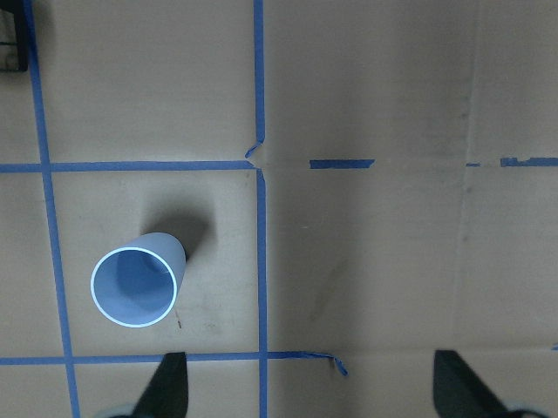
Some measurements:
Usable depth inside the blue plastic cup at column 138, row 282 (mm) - 101mm
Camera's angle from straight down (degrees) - 12 deg
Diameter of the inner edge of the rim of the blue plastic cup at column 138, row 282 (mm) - 74mm
